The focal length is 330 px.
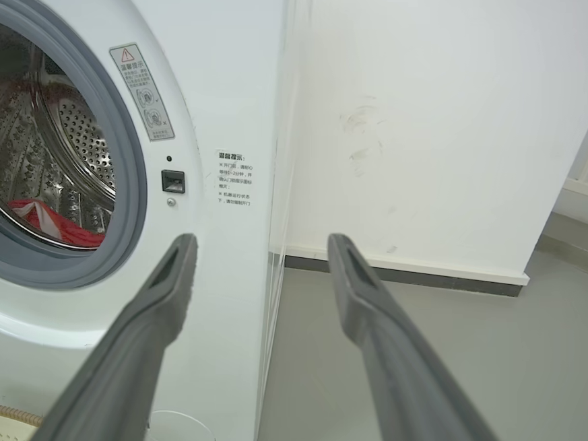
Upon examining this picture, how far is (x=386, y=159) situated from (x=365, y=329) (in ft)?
2.81

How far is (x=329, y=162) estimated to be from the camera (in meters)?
0.91

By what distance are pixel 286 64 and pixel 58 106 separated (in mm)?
675

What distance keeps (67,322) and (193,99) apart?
1.193ft

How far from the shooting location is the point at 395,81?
81.4 centimetres

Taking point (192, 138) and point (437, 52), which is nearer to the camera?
point (192, 138)

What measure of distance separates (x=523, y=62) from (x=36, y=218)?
1.06m

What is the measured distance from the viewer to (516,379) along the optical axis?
0.76 m

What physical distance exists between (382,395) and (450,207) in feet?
3.09

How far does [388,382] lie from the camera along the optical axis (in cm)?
7.2

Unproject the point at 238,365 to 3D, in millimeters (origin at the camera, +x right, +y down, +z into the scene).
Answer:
(-68, 177, 394)

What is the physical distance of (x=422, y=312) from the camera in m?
0.93

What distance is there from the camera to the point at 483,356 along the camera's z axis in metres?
0.81

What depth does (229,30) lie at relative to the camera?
0.781 ft

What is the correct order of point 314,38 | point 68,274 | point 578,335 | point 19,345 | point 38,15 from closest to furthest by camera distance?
point 38,15 → point 68,274 → point 19,345 → point 314,38 → point 578,335

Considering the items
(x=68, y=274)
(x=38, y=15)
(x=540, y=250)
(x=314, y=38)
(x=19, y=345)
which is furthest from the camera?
(x=540, y=250)

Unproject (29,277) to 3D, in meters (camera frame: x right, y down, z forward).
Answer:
(-0.341, 0.074, 0.386)

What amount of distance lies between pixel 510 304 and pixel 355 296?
1.11m

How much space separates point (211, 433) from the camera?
18.39 inches

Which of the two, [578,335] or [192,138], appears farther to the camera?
[578,335]

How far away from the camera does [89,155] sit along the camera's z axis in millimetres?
728

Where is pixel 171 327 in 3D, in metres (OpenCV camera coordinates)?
(-0.031, 0.027, 0.080)
